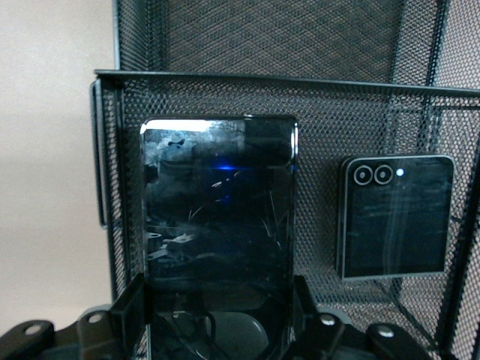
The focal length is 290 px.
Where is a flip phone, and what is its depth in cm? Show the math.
Pixel: (394, 217)
Edge pixels: (395, 156), (395, 276)
Apparent size = 276 − 156 = 120 px
Real size ≈ 8.1 cm
Depth = focal length × real size ÷ apparent size = 290 × 8.1 ÷ 120 = 19.6 cm
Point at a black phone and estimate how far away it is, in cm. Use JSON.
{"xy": [217, 247], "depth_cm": 13.8}
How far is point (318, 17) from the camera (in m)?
0.289
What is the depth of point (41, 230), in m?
0.310
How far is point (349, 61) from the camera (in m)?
0.301
